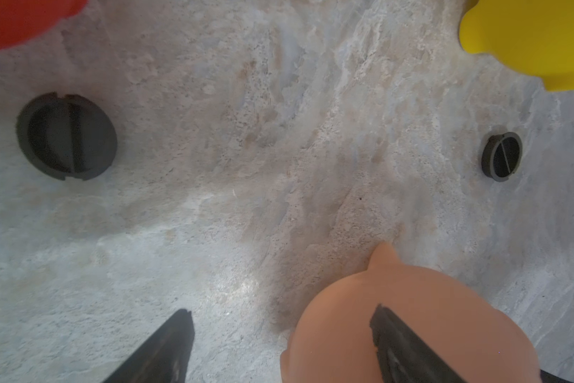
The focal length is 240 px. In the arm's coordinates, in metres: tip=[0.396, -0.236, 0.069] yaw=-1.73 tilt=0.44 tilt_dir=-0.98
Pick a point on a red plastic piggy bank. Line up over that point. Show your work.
Red plastic piggy bank: pixel (11, 6)
Going straight down, the gripper lands at: (257, 256)
Offset right in the image ~ -0.072 m
Offset up in the image ~ 0.098 m
Image right, in the arm's axes = (cos(yaw), sin(yaw)) = (cos(-1.73), sin(-1.73)) = (-0.159, -0.987)
Image up, in the arm's axes = (-sin(yaw), cos(yaw)) = (0.987, -0.159)
Move = offset right * image right + offset up * image up = -0.072 * (-0.159, -0.987) + 0.098 * (0.987, -0.159) = (0.108, 0.055) m
Target = tip + move = (0.396, -0.236) + (0.108, 0.055) = (0.504, -0.181) m
Length of the move = sqrt(0.108**2 + 0.055**2) = 0.121 m
Lined up to begin with (within 0.02 m)? 0.121 >= 0.02, so no
